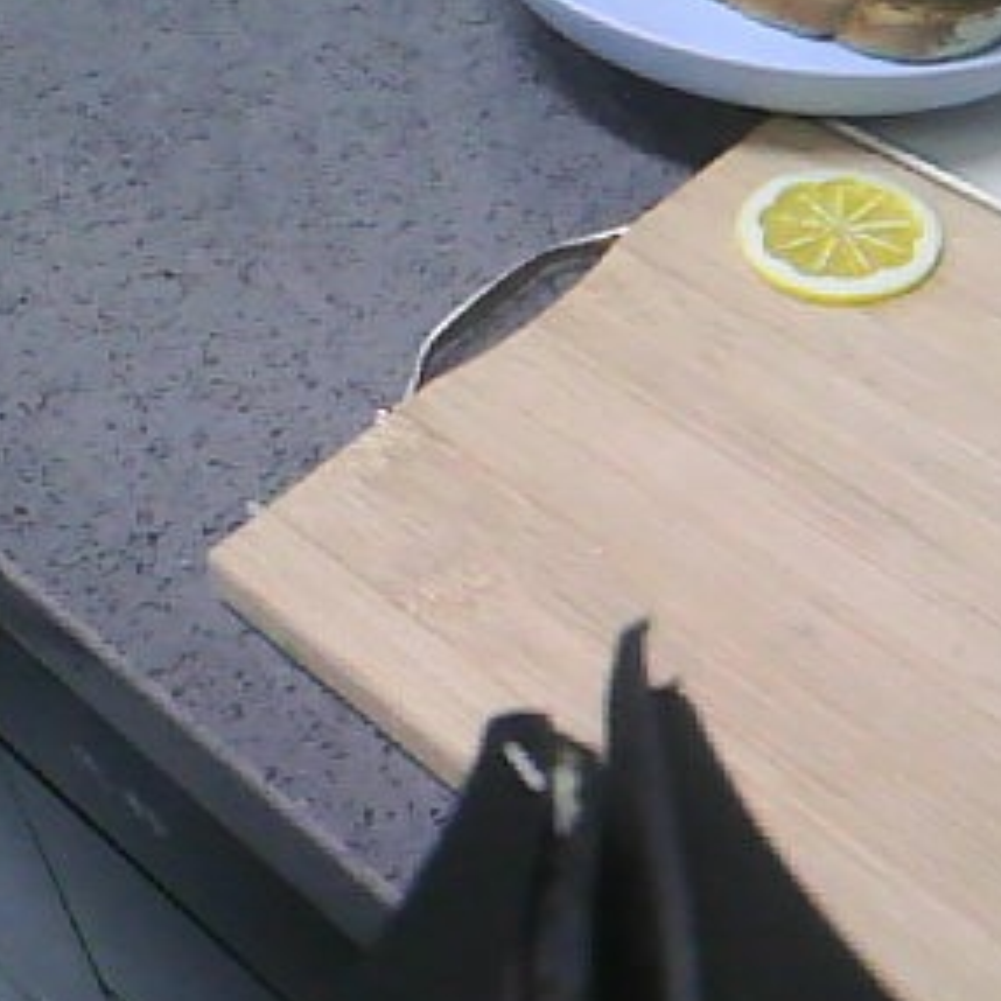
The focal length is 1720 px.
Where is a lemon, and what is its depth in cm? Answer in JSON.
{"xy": [834, 232], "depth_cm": 49.5}
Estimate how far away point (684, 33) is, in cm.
56.8
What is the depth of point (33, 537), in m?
0.445
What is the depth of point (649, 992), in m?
0.083
